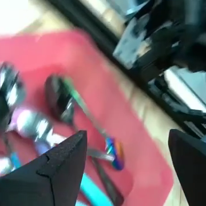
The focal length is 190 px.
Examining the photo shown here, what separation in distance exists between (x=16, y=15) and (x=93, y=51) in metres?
0.139

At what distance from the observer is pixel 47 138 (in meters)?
0.229

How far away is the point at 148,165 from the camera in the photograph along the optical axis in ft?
0.921

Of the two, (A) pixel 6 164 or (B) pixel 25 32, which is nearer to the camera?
(A) pixel 6 164

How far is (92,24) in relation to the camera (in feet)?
1.248

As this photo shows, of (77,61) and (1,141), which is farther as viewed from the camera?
(77,61)

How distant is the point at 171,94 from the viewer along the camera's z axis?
1.505ft

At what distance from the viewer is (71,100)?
261 millimetres

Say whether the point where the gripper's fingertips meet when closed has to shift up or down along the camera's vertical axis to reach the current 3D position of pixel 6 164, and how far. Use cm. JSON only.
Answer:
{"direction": "down", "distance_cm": 4.4}

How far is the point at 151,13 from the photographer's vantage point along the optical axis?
0.493 m

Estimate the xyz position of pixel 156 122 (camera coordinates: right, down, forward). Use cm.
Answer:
(11.9, 4.3, 40.1)

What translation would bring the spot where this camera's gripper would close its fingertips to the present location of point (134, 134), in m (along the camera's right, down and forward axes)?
(0.030, 0.026, 0.160)

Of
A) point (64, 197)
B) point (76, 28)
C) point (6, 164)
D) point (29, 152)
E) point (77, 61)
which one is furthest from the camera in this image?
point (76, 28)

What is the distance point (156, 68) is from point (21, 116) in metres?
0.270

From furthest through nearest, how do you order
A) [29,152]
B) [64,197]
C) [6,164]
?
[29,152], [6,164], [64,197]

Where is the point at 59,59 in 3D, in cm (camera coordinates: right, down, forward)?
(-6.7, -6.6, 28.7)

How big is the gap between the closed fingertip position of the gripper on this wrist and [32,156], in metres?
0.150

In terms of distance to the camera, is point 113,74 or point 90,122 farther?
point 113,74

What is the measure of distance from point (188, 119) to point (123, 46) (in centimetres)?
23.0

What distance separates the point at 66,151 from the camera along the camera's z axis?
0.077m

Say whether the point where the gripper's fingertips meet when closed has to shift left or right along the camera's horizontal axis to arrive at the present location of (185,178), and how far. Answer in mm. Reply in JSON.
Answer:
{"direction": "right", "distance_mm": 24}

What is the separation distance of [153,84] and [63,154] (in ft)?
1.241

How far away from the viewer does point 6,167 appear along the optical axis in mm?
193

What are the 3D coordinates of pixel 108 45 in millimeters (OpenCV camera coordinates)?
(13, -117, 383)

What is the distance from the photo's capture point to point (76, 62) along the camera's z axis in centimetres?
28.4

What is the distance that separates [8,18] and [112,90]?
7.40 inches

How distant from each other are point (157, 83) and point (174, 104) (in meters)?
0.064
